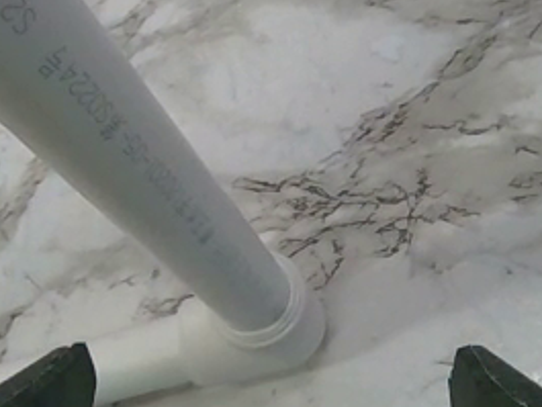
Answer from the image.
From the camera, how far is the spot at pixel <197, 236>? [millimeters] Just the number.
189
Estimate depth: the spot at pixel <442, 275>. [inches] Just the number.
12
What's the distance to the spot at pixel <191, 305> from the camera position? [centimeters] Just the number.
28
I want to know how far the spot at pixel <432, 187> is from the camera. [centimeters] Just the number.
31
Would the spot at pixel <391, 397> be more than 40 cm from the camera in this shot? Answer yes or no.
no
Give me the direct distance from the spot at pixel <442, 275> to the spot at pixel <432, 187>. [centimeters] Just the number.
4
